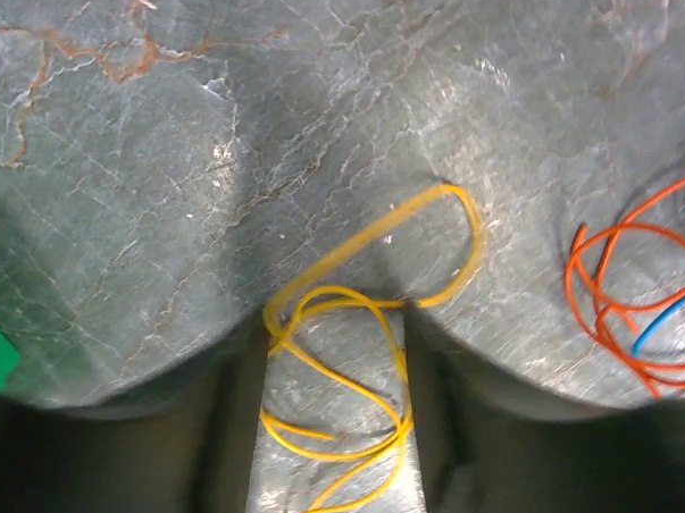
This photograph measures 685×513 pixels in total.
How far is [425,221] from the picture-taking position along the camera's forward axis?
142mm

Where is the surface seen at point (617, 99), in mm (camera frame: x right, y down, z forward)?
(81, -46, 130)

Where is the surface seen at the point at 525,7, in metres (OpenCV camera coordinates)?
(0.050, -0.068, 0.120)

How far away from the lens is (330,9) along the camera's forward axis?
0.119 m

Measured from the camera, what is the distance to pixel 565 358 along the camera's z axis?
0.163 metres

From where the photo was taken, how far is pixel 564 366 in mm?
165

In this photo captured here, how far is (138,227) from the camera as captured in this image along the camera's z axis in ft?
0.453

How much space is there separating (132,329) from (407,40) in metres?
0.127

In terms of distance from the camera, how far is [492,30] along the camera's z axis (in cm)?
12.2

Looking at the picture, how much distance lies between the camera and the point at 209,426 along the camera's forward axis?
0.255 ft

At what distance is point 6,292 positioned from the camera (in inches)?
5.68

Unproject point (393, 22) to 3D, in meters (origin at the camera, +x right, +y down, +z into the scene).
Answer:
(0.014, -0.064, 0.120)

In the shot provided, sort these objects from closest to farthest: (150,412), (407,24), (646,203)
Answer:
(150,412) < (407,24) < (646,203)

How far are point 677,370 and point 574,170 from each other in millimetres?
94

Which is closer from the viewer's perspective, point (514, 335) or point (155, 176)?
point (155, 176)

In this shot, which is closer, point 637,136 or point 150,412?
point 150,412

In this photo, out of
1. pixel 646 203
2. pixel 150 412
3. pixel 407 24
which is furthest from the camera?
pixel 646 203

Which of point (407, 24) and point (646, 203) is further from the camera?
point (646, 203)

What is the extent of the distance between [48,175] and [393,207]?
0.104 metres

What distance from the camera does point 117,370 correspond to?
0.157 meters

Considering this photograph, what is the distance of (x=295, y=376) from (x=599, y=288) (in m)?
0.109

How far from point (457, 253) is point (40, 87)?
132mm

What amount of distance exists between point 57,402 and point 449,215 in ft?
0.507
